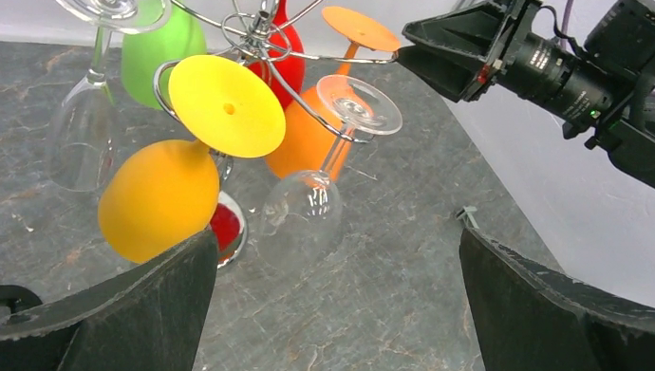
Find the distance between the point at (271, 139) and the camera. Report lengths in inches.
10.0 in.
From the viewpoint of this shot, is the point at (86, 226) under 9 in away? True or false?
False.
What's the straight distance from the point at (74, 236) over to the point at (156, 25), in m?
0.342 m.
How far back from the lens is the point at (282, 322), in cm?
53.4 cm.
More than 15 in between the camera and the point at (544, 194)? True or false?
True.
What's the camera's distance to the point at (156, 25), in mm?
265 mm.
